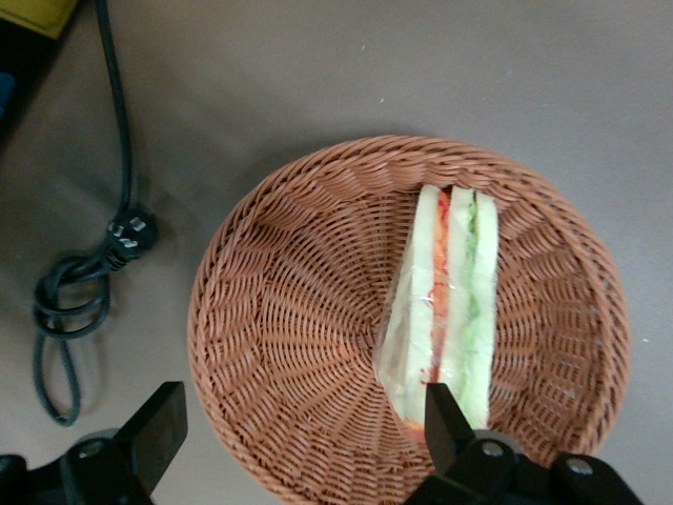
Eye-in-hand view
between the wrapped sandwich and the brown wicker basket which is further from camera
Looks like the brown wicker basket.
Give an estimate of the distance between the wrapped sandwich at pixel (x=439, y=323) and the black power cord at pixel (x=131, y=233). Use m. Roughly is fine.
Estimated: 0.24 meters.
